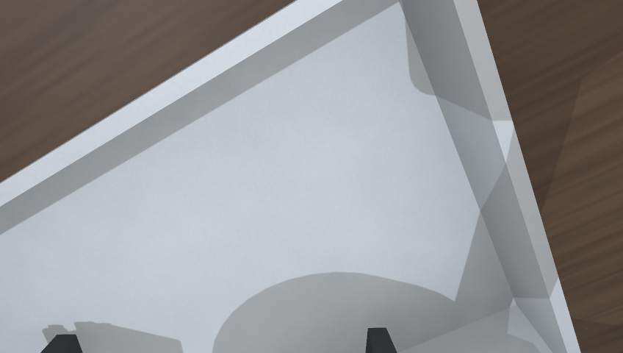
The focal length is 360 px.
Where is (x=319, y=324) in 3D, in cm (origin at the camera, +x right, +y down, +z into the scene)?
(0.3, 5.4, 12.9)

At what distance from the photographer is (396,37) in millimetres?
87

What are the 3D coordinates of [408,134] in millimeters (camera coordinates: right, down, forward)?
(27, -12, 99)

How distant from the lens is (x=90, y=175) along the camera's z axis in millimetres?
98

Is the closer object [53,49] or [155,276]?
[53,49]

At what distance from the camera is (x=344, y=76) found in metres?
0.091

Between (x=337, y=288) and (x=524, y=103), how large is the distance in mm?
81

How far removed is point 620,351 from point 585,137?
109 mm

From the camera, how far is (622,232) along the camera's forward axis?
12.2 cm

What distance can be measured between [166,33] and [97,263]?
7.4cm

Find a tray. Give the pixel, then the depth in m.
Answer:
[294, 201], 0.106 m

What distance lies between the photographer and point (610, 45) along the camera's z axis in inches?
3.71

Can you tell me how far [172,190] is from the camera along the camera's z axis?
0.335 feet

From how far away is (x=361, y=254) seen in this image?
0.116 meters

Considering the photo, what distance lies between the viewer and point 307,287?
0.397ft

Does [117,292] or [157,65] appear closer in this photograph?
[157,65]
